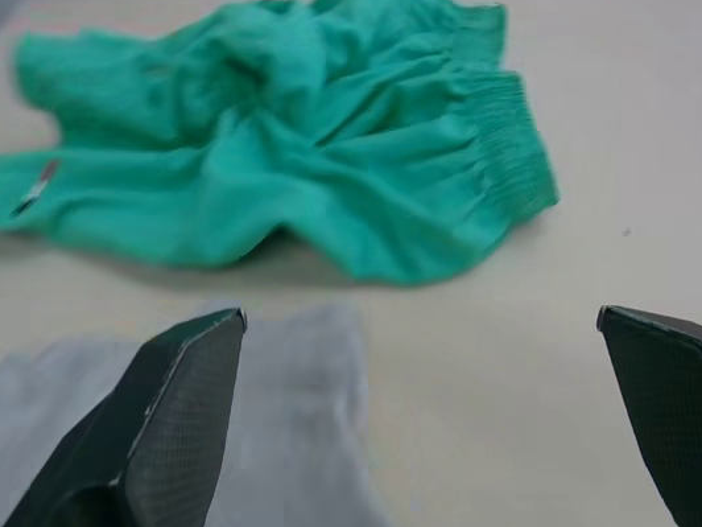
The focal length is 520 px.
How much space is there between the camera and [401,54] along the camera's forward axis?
320mm

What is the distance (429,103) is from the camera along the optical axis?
0.881 feet

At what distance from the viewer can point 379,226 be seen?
23.4 centimetres

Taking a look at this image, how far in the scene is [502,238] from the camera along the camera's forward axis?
235 mm

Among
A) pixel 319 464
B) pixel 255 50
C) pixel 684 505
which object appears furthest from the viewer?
pixel 255 50

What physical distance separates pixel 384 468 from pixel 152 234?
17.3cm

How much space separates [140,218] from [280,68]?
0.360 ft

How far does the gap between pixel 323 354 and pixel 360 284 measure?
41mm

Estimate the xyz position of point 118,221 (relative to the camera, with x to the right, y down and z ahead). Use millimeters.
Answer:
(-127, -23, 285)

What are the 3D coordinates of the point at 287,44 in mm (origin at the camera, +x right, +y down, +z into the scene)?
(-33, -115, 273)

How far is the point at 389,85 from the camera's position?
279 mm

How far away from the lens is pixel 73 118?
32.3 cm

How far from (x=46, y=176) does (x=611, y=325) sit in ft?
1.03

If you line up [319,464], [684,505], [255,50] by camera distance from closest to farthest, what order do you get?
1. [684,505]
2. [319,464]
3. [255,50]

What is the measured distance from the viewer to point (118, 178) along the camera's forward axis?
0.30 m

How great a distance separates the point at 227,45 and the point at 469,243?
16.6 centimetres

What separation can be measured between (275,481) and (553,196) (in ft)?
0.54

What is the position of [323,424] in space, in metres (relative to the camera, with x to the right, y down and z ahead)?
(-0.010, 0.058, 0.184)

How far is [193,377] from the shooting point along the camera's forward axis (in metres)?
0.07

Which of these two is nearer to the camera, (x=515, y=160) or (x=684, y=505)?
(x=684, y=505)

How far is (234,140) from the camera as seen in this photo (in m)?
0.27

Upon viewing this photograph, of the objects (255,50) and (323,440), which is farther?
(255,50)

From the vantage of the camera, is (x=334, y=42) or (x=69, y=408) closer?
(x=69, y=408)
